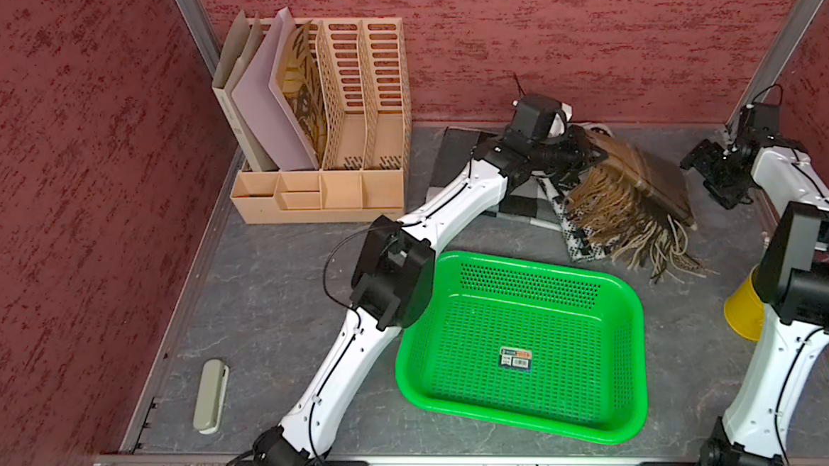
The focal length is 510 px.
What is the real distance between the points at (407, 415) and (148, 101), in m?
0.695
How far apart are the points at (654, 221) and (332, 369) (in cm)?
62.2
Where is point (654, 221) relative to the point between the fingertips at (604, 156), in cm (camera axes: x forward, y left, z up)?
2.0, -9.9, -12.1
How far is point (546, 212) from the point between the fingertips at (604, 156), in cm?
18.0
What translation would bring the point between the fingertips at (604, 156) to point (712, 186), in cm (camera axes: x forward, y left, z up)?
0.4, -19.9, -5.5
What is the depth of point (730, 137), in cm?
125.6
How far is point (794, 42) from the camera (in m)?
1.050
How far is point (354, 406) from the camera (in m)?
0.831
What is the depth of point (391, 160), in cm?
115.8
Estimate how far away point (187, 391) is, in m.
0.839
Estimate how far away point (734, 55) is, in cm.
112.1
